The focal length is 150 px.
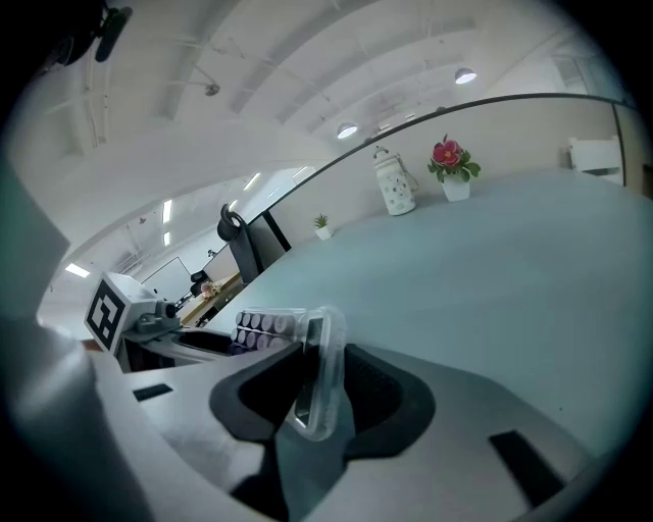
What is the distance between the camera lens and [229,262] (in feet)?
4.09

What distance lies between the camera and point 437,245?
0.21 m

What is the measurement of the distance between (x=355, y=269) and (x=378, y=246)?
81mm

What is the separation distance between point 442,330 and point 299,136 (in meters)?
5.12

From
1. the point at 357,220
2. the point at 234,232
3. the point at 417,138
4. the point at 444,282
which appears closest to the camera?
the point at 444,282

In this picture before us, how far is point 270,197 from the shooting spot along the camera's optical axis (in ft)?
17.28

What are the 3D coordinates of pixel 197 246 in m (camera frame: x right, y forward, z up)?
(-3.937, 3.887, 0.613)

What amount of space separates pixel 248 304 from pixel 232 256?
0.97 metres

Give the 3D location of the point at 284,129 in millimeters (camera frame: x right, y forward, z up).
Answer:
(-1085, 3130, 3513)

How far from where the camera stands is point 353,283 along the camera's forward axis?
0.25 m

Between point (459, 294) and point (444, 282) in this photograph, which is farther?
point (444, 282)

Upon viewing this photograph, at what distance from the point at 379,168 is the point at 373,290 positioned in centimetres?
33.5

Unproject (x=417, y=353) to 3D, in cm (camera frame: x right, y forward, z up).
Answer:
(7.9, 11.2, -7.6)

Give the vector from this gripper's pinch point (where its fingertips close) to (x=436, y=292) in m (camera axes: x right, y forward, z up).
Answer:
(0.131, 0.045, 0.024)

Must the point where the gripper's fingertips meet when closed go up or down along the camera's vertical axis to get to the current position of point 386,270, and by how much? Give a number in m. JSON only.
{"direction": "up", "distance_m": 0.046}

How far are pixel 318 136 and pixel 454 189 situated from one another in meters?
5.48

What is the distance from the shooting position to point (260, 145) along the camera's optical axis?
266.2 centimetres

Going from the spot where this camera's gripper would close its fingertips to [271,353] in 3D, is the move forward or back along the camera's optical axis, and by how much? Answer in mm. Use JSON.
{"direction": "back", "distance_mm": 26}

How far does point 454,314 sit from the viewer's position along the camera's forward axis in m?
0.12

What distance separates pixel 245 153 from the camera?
7.916 feet

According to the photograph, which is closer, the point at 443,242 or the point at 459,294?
the point at 459,294

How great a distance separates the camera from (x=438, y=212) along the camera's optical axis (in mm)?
300

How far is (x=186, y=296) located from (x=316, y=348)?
3888 mm

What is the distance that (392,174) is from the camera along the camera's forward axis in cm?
34.5

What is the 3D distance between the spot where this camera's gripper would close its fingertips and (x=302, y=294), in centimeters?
20.0

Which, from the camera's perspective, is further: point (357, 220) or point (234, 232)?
point (234, 232)

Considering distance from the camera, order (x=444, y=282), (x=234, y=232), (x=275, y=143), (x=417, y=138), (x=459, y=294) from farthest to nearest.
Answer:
(x=275, y=143), (x=234, y=232), (x=417, y=138), (x=444, y=282), (x=459, y=294)
